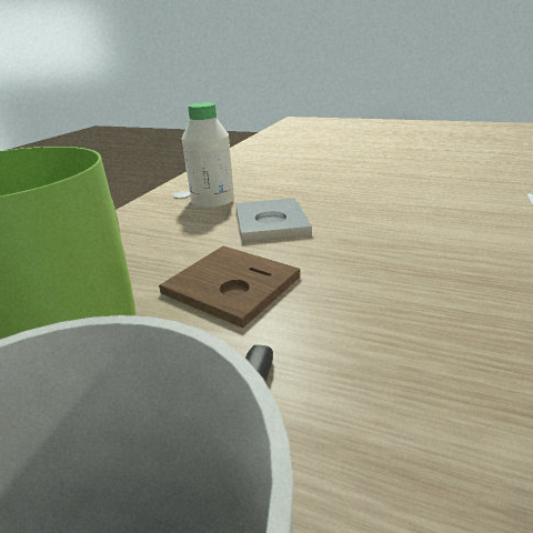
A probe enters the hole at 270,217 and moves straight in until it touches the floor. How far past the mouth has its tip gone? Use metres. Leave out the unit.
0.005
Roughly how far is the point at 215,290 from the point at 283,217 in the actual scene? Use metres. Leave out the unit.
0.149
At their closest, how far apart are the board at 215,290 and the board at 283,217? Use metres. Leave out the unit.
0.026
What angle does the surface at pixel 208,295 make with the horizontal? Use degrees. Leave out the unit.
0
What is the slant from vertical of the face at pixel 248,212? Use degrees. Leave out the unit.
90
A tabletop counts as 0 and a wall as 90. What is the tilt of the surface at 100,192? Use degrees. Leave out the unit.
90
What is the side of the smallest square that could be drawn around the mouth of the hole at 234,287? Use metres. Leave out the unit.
0.022
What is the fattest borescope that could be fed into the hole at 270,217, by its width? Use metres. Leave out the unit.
0.033
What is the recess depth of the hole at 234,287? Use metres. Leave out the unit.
0.006
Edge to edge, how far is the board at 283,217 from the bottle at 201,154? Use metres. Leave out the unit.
0.026
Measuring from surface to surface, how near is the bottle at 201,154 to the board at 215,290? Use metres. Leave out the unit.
0.119
